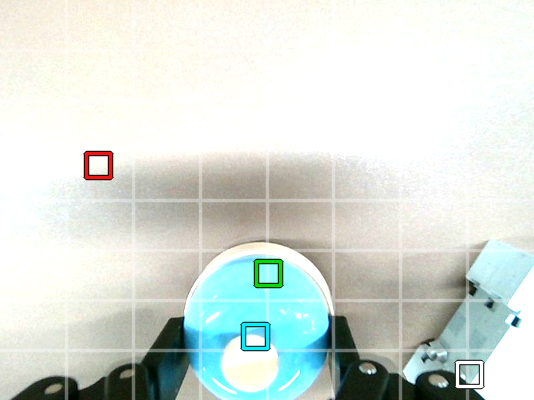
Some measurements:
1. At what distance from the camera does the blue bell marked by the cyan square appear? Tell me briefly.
Close to 0.127 metres.
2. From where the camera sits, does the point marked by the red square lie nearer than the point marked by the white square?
no
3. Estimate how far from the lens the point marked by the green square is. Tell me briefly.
Depth: 0.141 metres.
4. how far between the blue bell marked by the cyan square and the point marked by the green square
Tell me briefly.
approx 0.024 metres
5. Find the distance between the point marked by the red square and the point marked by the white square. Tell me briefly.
Roughly 0.176 metres in a straight line.
